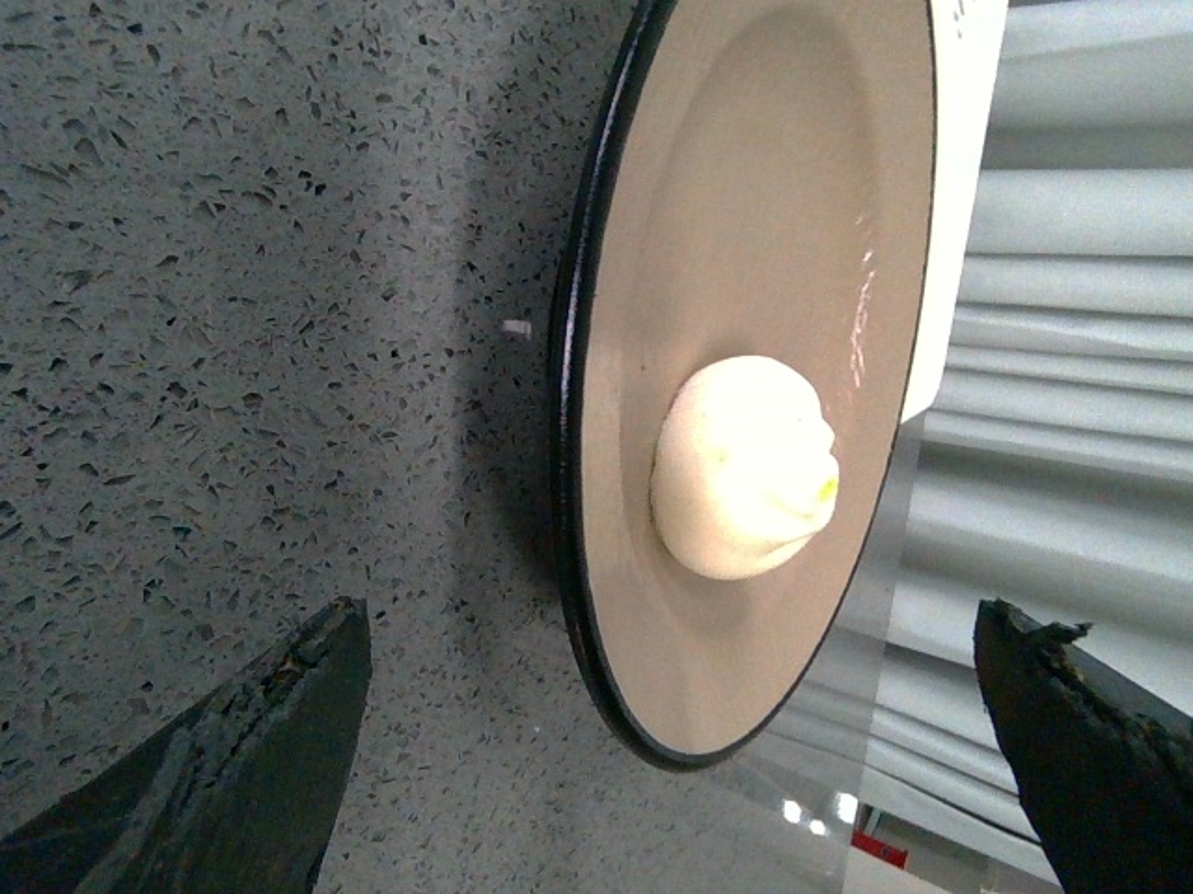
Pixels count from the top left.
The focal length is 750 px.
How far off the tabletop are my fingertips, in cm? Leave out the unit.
6.9
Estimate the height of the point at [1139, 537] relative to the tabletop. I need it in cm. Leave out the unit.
15.8
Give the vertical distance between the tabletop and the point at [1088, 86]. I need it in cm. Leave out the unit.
6.4
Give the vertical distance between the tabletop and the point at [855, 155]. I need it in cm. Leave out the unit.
3.5
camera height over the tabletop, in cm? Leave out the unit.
11.3
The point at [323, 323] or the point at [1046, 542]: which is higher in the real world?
point at [1046, 542]
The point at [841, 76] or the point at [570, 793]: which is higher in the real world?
point at [841, 76]
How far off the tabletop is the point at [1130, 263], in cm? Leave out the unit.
11.3
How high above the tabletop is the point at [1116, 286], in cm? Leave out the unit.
10.8
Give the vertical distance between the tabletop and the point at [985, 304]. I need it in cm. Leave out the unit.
2.5
